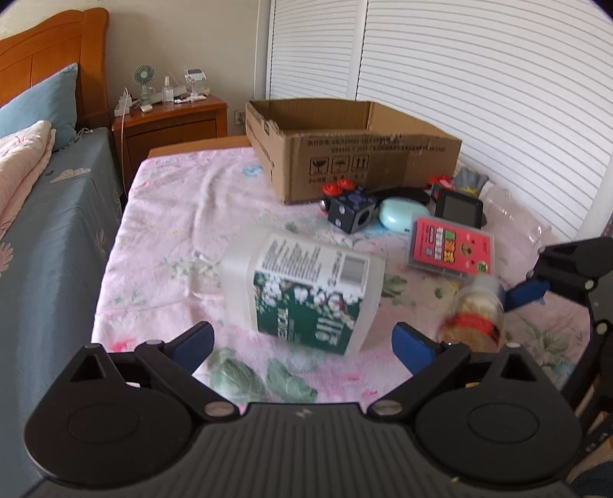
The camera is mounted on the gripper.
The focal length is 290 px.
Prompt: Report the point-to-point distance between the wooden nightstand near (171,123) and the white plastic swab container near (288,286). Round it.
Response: 43 in

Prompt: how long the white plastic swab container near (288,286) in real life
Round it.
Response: 3 in

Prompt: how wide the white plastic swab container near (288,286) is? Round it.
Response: 2 in

